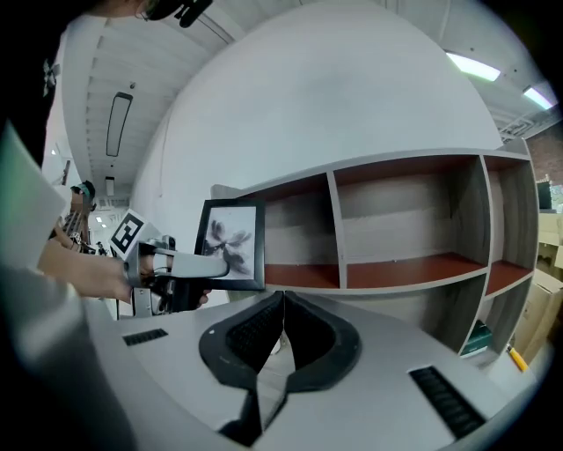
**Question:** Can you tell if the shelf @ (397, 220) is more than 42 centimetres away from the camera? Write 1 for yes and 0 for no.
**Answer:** 0

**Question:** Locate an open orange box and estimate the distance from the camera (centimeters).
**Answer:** Not visible

